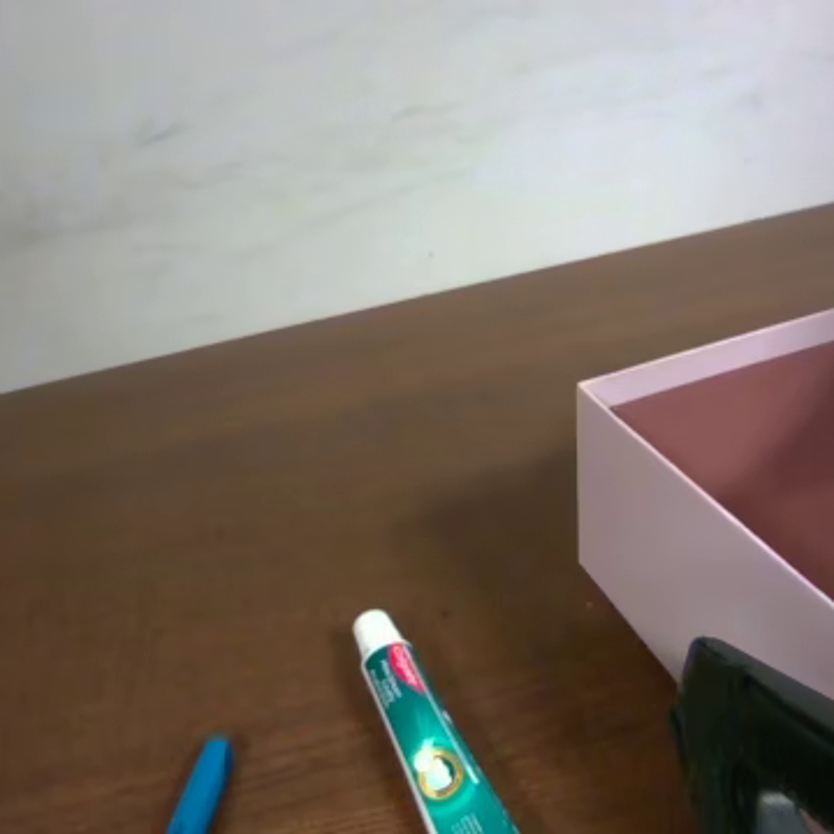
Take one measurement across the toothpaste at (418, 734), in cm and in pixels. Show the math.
True size ~ 2.0 cm
Opposite edges: (396, 748), (448, 718)
Size in pixels = sqrt((448 - 396)**2 + (748 - 718)**2) = 60 px
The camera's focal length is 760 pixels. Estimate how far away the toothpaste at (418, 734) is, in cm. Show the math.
Distance = focal length * true size / size in pixels = 760 * 2.0 / 60 = 25.3 cm
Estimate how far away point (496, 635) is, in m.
0.31
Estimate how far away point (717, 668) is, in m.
0.09
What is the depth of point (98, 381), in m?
0.60
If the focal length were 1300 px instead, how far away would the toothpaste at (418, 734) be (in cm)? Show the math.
Distance = focal length * true size / size in pixels = 1300 * 2.0 / 60 = 43.3 cm
